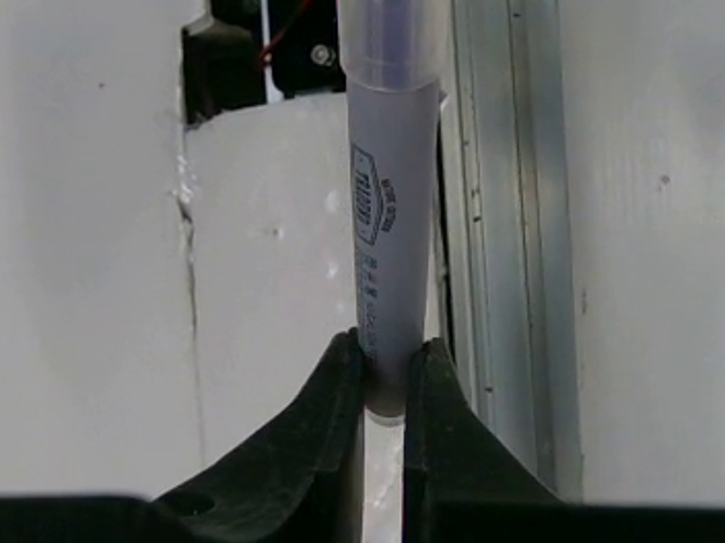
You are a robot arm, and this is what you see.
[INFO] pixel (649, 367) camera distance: 36.4 cm
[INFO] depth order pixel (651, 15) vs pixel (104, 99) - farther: pixel (104, 99)
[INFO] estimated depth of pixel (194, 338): 46.9 cm
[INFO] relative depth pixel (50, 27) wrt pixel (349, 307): 8.3 cm
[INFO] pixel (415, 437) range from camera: 9.8 cm
